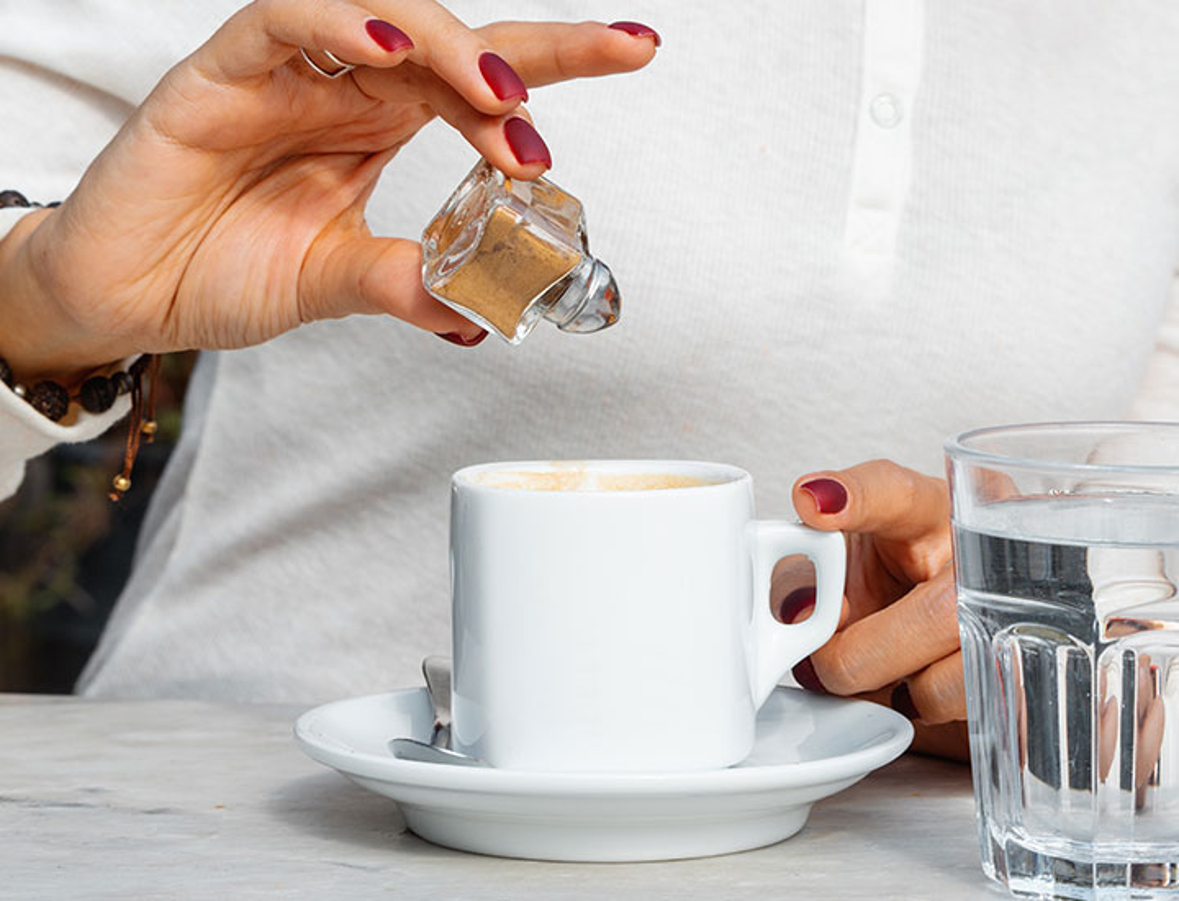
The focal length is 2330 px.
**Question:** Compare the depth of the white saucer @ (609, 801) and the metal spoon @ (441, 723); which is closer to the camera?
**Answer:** The white saucer.

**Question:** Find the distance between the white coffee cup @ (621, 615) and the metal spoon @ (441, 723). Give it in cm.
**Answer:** About 8.2 centimetres.

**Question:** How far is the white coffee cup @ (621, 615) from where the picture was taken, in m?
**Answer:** About 0.518 metres.

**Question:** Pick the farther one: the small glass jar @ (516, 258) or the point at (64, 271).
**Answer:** The point at (64, 271).

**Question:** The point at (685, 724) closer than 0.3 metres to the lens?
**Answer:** No.

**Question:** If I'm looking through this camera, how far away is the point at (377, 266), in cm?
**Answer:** About 62.0 centimetres.

